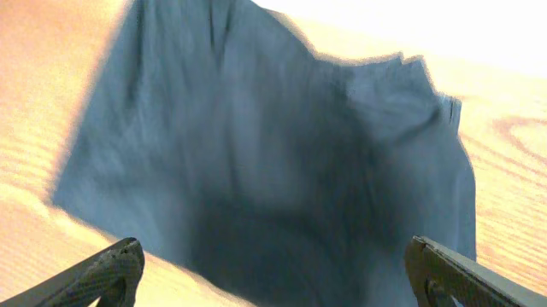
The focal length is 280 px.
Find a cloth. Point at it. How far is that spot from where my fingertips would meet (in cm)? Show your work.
Where the fingertips would meet: at (273, 251), depth: about 9.5 cm
Cloth: at (270, 159), depth: about 27.3 cm
Ahead = object depth - fingertip depth = 27.3 - 9.5 = 17.8 cm
Right of the fingertips: about -0.4 cm
Down from the fingertips: about -2.9 cm
Distance = sqrt(ahead^2 + right^2 + down^2) = sqrt(17.8^2 + (-0.4)^2 + (-2.9)^2) = 18.0 cm
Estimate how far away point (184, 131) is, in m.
0.28
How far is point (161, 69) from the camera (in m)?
0.31
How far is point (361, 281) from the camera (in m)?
0.22
